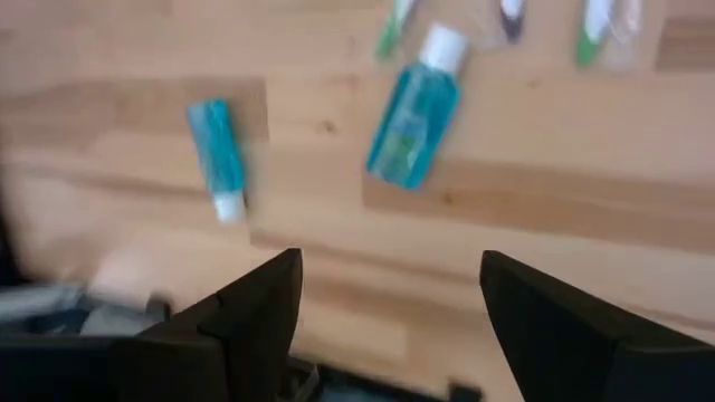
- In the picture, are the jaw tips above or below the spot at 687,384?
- Above
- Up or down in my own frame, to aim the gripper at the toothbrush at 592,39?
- Up
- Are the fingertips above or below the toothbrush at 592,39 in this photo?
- Below
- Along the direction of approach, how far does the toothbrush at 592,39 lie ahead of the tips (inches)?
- About 3.8 in
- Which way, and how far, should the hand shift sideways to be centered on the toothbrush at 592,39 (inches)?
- Right: 4.1 in
